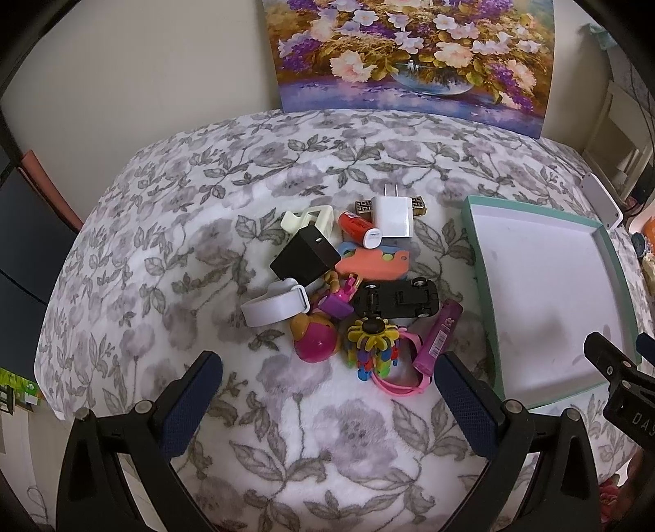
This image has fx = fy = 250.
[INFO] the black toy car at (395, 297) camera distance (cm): 21.2
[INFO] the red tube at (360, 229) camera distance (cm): 22.9
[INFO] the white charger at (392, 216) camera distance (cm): 24.1
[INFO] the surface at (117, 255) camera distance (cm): 31.7
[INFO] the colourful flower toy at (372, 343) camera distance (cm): 17.1
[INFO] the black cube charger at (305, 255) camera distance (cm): 21.1
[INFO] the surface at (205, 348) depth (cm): 23.0
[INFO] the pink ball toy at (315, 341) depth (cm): 19.0
